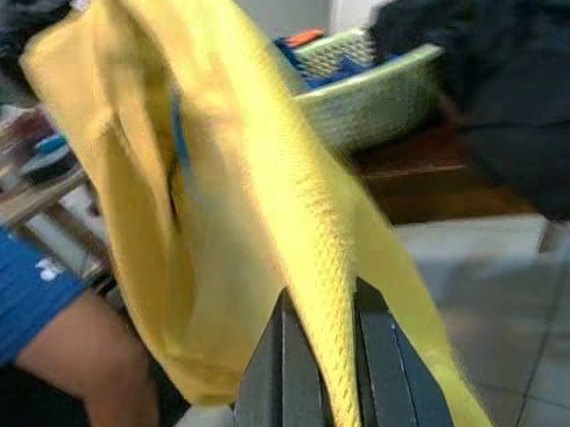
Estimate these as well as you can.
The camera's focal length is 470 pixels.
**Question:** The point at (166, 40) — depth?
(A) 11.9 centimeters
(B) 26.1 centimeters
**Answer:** A

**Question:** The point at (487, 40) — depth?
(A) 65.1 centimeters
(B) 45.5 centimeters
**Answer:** B

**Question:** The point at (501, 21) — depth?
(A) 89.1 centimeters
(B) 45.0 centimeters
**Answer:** B

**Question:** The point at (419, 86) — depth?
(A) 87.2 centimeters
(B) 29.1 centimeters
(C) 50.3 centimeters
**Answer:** C

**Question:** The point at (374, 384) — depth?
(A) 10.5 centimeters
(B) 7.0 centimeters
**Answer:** B

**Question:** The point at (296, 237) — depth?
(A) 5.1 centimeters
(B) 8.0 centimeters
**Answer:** B

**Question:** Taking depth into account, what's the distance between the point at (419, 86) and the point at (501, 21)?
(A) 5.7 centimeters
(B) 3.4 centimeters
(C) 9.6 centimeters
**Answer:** C

